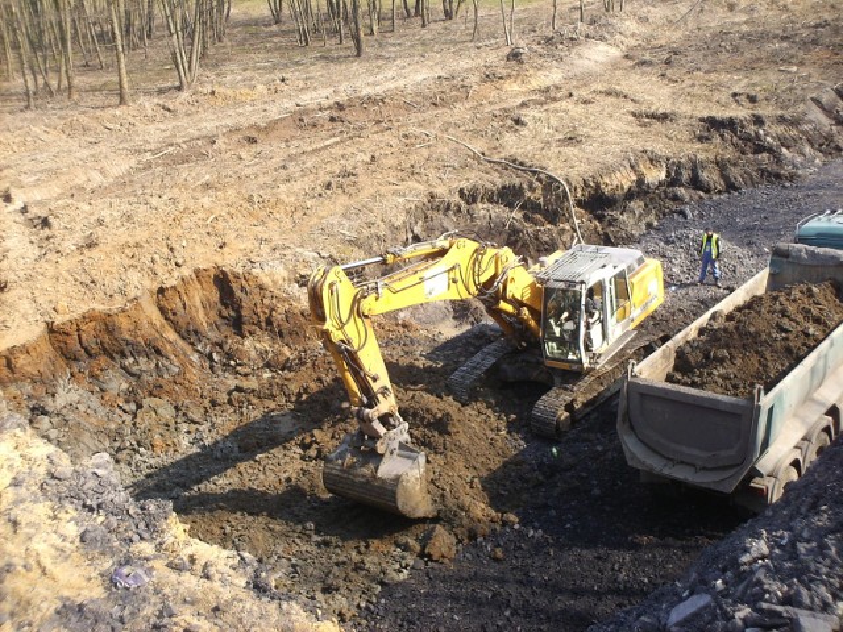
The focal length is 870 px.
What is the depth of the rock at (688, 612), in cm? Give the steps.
Edges: (666, 624), (711, 596)
Physical size ≈ 41.3 cm
Apparent size = sqrt((711 - 666)^2 + (624 - 596)^2) = 53 px
Depth = focal length * physical size / apparent size = 870 * 41.3 / 53 = 677.9 cm
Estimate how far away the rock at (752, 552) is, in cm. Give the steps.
Edges: (738, 559), (767, 546)
Physical size ≈ 26.0 cm
Apparent size = sqrt((767 - 738)^2 + (559 - 546)^2) = 32 px
Depth = focal length * physical size / apparent size = 870 * 26.0 / 32 = 706.9 cm
